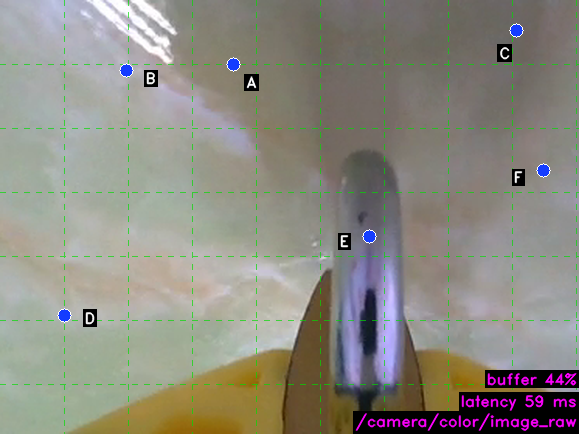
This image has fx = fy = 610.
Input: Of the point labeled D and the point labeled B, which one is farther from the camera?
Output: point labeled D
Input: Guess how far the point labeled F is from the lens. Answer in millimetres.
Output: 91
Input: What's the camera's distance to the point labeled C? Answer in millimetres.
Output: 75
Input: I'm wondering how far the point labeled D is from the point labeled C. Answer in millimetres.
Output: 93
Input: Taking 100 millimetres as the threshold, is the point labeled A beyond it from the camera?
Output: nope
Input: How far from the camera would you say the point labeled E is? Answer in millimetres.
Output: 62
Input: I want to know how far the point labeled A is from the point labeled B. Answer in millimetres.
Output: 14
